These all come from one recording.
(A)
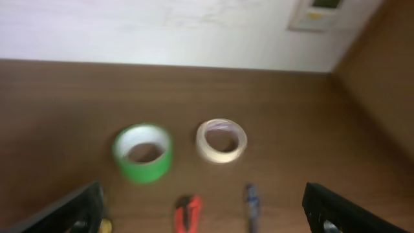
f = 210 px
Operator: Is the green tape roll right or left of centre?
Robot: Left
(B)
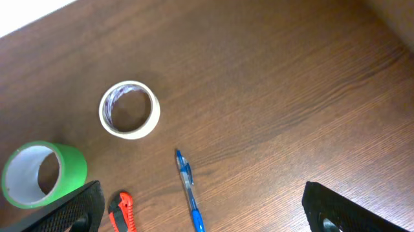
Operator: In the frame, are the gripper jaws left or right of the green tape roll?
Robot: Right
